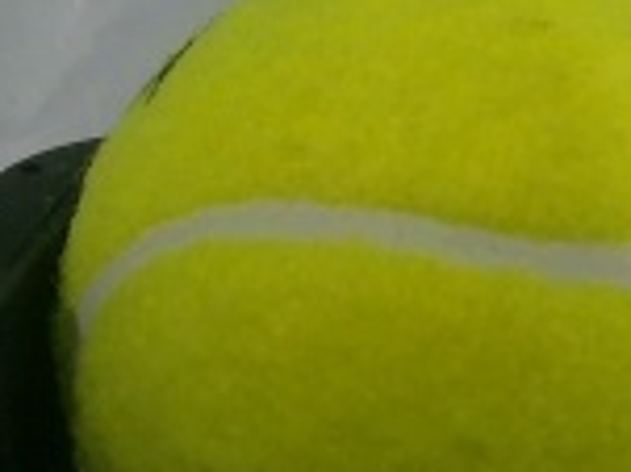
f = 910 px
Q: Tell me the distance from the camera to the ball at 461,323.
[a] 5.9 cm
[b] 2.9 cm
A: a
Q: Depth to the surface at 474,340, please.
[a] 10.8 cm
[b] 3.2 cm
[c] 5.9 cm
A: c
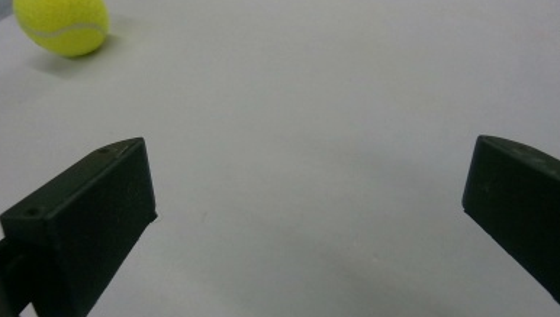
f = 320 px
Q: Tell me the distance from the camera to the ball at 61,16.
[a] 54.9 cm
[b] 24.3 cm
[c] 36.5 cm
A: b
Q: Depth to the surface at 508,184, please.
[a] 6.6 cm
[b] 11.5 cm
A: a
